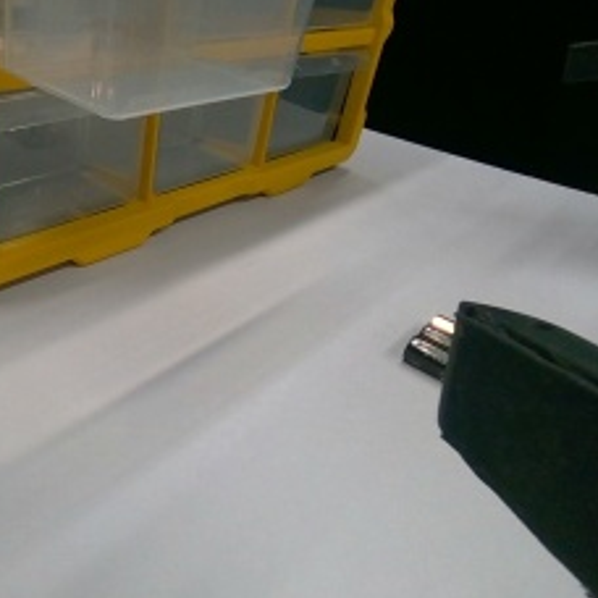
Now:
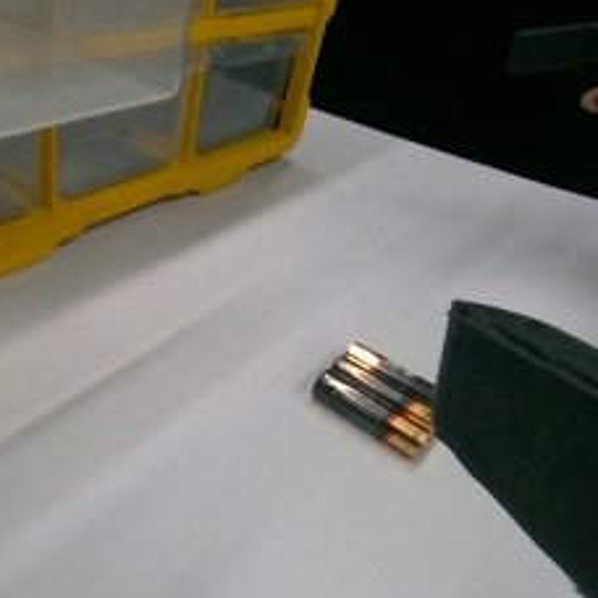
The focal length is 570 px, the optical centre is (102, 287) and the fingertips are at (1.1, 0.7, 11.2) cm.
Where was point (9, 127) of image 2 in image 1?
[159, 105]
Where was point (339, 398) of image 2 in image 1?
[432, 359]
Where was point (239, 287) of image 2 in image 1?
[320, 272]
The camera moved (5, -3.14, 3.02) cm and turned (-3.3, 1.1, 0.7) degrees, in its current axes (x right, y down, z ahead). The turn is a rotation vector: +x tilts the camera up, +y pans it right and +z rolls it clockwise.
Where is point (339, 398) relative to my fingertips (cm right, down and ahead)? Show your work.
Same point in image 1: (432, 359)
Lens distortion: small
Corrected for the turn = (432, 359) rotated by (3.3, -1.1, -0.7) degrees = (416, 321)
Shift in x = 416 − 339 = 77 px
Pixels from centre = 416 − 102 = 314 px
Depth = (focal length × move right − pixels from centre × move ahead) / shift = (570 × 5 − 314 × 3.02) / 77 = (2850 − 948.28) / 77 = 1901.72 / 77 = 24.7 cm
Right of the camera = (x − centre x) × depth / focal length = (339 − 102) × 24.7 / 570 = 10.3 cm
Down from the camera = (y − centre y) × depth / focal length = (398 − 287) × 24.7 / 570 = 4.8 cm
Offset = (right, down, depth) − fingertips = (10.3, 4.8, 24.7) − (1.1, 0.7, 11.2) = (9.2, 4.1, 13.5) cm
Between the fingers? no
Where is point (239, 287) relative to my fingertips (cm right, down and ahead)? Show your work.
Same point in image 1: (320, 272)
Lens distortion: small
Corrected for the turn = (320, 272) rotated by (3.3, -1.1, -0.7) degrees = (308, 237)
Shift in x = 308 − 239 = 69 px
Pixels from centre = 308 − 102 = 206 px
Depth = (focal length × move right − pixels from centre × move ahead) / shift = (570 × 5 − 206 × 3.02) / 69 = (2850 − 622.12) / 69 = 2227.88 / 69 = 32.3 cm
Right of the camera = (x − centre x) × depth / focal length = (239 − 102) × 32.3 / 570 = 7.8 cm
Down from the camera = (y − centre y) × depth / focal length = (287 − 287) × 32.3 / 570 = 0.0 cm
Offset = (right, down, depth) − fingertips = (7.8, 0.0, 32.3) − (1.1, 0.7, 11.2) = (6.7, -0.7, 21.1) cm
Between the fingers? no
